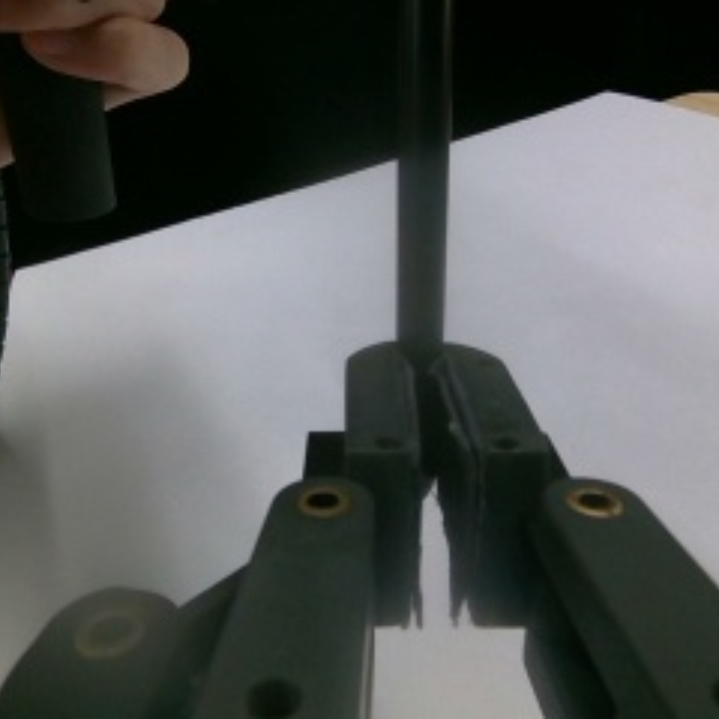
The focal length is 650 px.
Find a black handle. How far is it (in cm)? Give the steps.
Pixel: (52, 103)
Endpoints: (46, 68), (71, 219)
Apparent span = √((71 - 46)² + (219 - 68)²) = 153 px
True span ≈ 3.8 cm
Distance = focal length × true span / apparent span = 650 × 3.8 / 153 = 16.1 cm
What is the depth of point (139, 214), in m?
0.779
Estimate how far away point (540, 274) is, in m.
0.339
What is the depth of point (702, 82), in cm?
104.6
